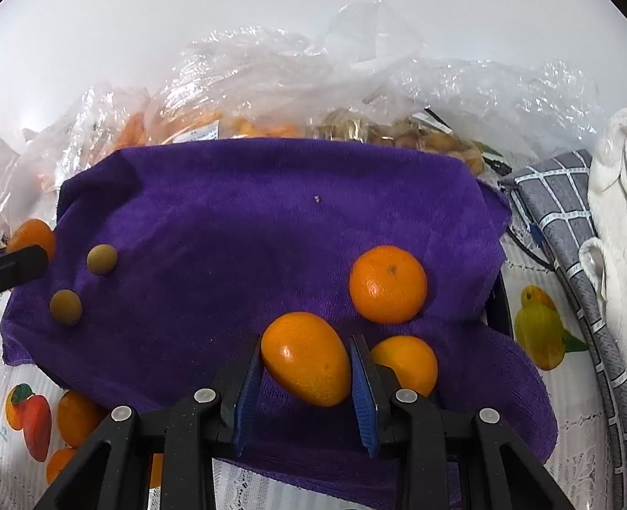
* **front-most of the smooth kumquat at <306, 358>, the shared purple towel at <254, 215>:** The smooth kumquat
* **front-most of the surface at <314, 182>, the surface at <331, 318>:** The surface at <331, 318>
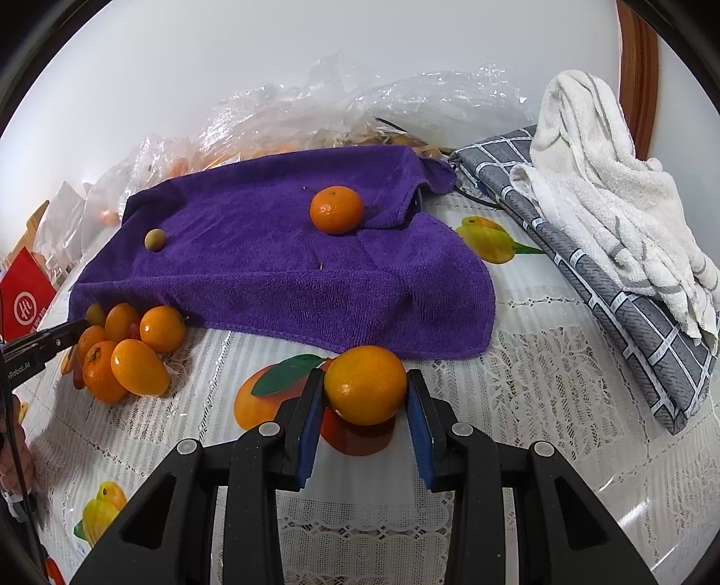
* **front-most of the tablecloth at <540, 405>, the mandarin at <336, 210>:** The tablecloth
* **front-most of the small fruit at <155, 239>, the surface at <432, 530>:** The surface at <432, 530>
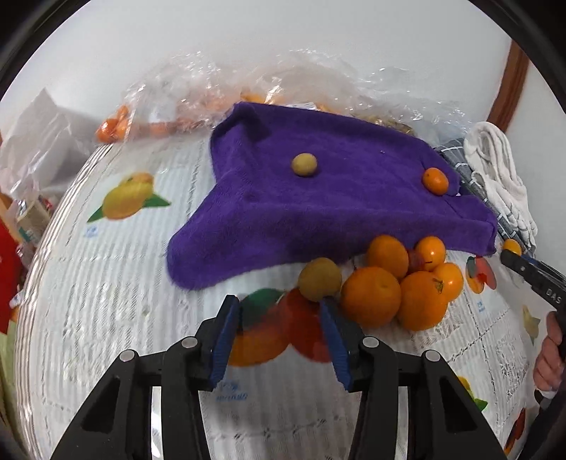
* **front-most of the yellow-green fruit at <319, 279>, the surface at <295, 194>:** The yellow-green fruit at <319, 279>
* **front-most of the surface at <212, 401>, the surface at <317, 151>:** The surface at <212, 401>
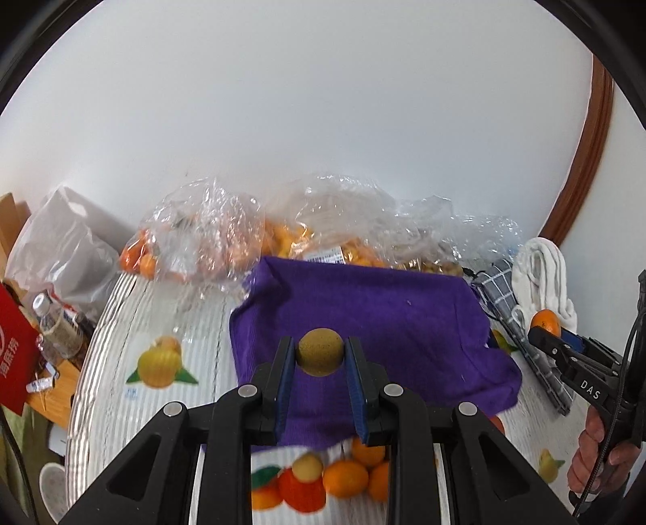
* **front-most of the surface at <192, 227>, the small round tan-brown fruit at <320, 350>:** The small round tan-brown fruit at <320, 350>
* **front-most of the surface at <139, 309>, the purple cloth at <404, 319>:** The surface at <139, 309>
